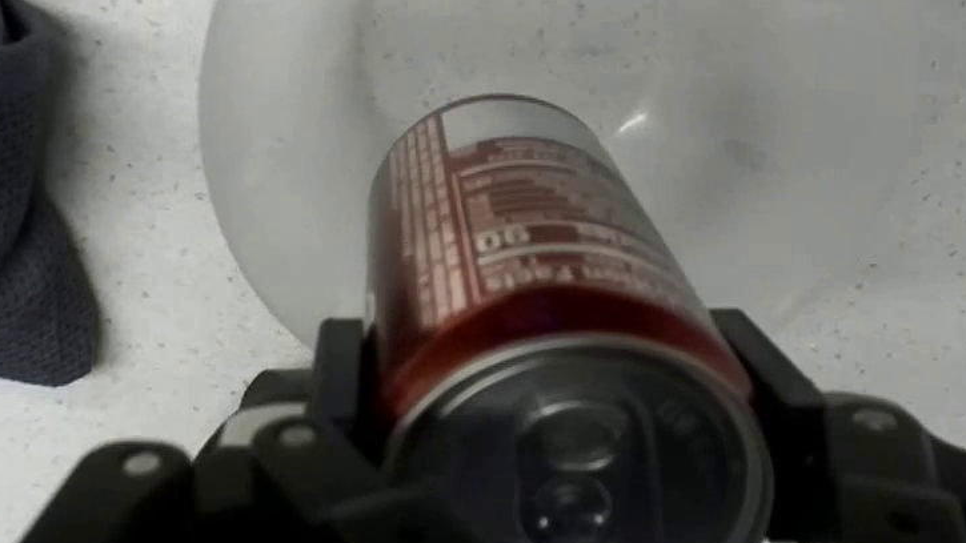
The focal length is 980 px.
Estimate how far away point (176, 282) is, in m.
0.393
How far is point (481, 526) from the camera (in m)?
0.130
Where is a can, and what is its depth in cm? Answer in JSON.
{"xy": [530, 209], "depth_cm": 14.9}
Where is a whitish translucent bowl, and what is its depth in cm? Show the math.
Location: (277, 64)
Endpoints: (199, 76), (929, 51)
Apparent size = sqrt((929 - 199)**2 + (76 - 51)**2) = 730 px
True size ~ 20.4 cm
Depth = focal length * true size / apparent size = 980 * 20.4 / 730 = 27.4 cm
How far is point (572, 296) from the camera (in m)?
0.127
